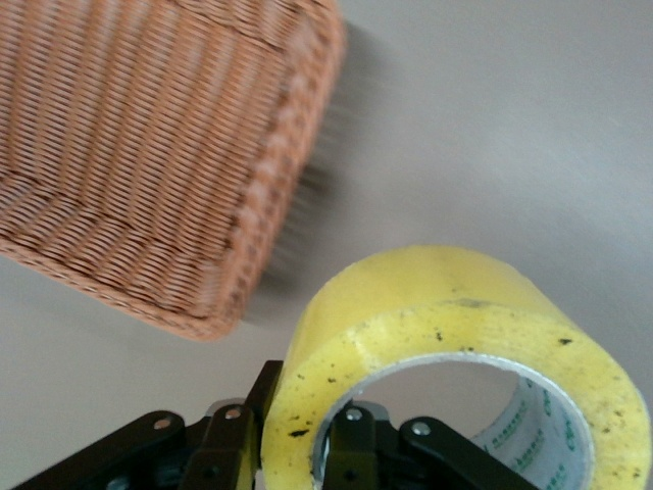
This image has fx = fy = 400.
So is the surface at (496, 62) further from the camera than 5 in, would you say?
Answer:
Yes.
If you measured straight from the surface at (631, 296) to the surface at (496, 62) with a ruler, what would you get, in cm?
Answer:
Approximately 21 cm.
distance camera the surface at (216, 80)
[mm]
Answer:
The camera is 287 mm from the surface at (216, 80).
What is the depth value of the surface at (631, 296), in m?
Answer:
I'd estimate 0.31 m.
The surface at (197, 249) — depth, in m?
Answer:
Around 0.33 m.
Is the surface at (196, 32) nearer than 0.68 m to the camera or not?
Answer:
Yes.
